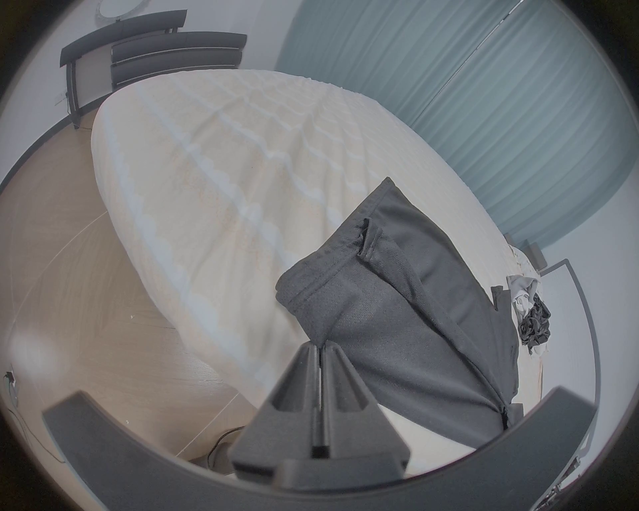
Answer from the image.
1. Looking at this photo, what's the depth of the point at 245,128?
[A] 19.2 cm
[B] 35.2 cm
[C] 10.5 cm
[A] 19.2 cm
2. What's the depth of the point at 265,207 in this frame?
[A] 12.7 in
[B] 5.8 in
[B] 5.8 in
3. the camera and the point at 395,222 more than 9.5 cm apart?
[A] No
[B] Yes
[B] Yes
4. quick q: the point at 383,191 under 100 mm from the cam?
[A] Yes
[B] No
[B] No
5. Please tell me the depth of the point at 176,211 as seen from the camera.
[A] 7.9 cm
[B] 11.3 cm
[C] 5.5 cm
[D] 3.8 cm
[B] 11.3 cm
